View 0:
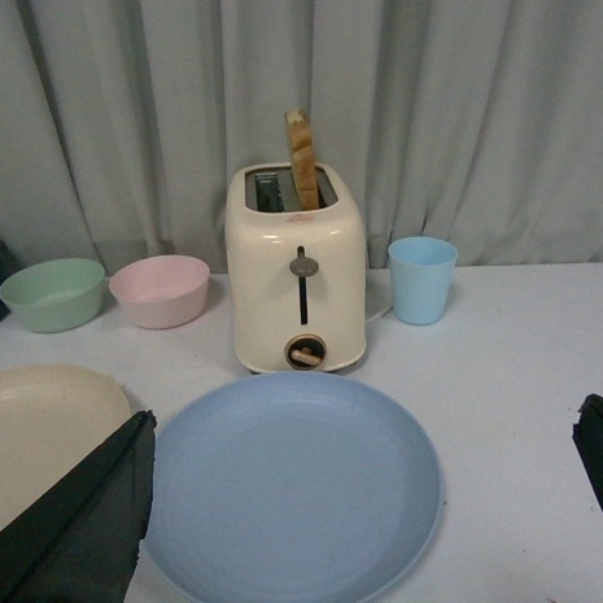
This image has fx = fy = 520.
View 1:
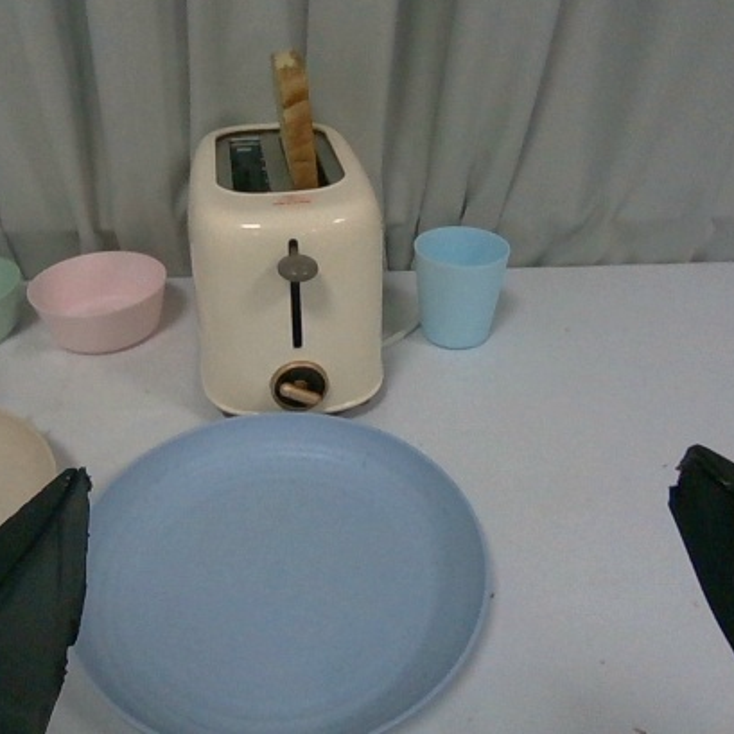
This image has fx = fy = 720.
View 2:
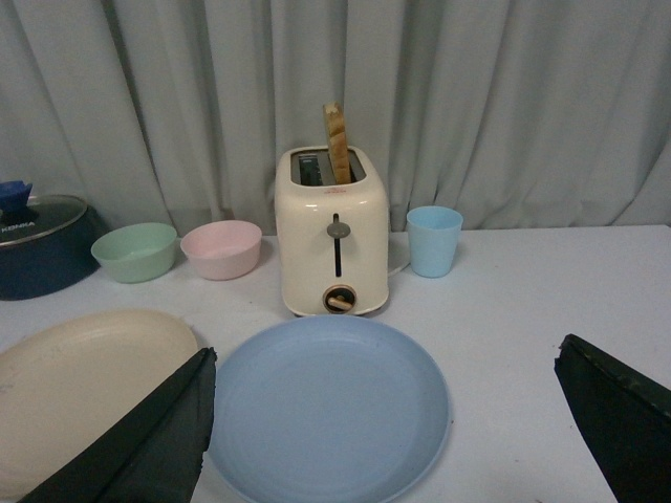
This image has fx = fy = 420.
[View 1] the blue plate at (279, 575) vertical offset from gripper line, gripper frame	25.8 centimeters down
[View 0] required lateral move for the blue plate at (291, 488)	Left
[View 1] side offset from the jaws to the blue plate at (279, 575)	1.8 centimeters to the left
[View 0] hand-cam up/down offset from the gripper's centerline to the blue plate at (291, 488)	25.9 centimeters down
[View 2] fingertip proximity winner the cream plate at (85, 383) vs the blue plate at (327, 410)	The blue plate
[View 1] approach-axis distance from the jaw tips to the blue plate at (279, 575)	19.7 centimeters
